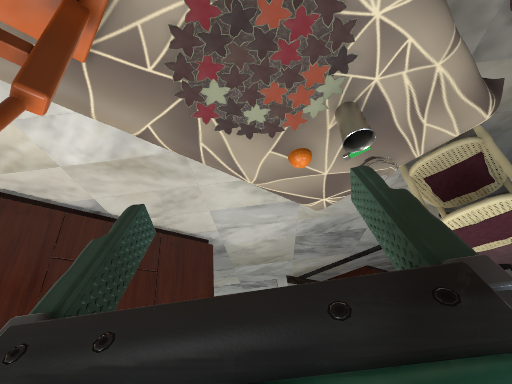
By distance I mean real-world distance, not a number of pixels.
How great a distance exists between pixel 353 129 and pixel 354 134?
0.234 feet

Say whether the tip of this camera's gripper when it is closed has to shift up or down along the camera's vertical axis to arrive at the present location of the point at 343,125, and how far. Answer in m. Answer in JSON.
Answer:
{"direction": "up", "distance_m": 0.152}

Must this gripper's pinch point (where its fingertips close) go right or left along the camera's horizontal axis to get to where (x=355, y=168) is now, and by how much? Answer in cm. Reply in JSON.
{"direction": "right", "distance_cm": 5.5}

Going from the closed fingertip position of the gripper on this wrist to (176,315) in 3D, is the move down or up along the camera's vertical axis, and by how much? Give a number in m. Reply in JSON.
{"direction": "down", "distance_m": 0.023}

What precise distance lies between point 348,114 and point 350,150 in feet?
0.261

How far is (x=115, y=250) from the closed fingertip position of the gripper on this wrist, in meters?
0.068

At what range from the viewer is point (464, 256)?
3.08 inches

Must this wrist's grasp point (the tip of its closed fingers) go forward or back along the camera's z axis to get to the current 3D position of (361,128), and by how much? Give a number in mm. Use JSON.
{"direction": "forward", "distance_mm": 425}

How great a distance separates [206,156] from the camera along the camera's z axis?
0.734 m

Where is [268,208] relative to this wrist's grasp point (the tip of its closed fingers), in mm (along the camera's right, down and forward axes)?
(89, 106, 1727)

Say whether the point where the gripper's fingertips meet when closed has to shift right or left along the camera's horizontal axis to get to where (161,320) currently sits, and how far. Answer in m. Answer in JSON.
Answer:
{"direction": "left", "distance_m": 0.017}

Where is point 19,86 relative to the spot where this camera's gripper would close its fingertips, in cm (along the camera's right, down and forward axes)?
(-24.4, -11.6, 14.0)

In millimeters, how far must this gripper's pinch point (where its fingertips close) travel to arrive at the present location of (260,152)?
612

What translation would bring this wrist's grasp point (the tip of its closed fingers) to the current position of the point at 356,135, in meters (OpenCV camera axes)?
(0.239, -0.137, 0.496)

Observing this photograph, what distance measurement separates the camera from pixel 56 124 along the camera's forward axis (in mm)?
1131

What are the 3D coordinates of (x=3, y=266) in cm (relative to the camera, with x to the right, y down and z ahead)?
(-115.1, 34.0, 126.9)

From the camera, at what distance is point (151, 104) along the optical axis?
1.941 feet

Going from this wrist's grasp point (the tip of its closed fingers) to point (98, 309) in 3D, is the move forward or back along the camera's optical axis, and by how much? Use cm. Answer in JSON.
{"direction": "back", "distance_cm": 4.9}

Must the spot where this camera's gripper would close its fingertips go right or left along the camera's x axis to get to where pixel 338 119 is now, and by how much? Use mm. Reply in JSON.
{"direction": "right", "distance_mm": 193}

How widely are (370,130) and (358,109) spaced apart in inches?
2.77
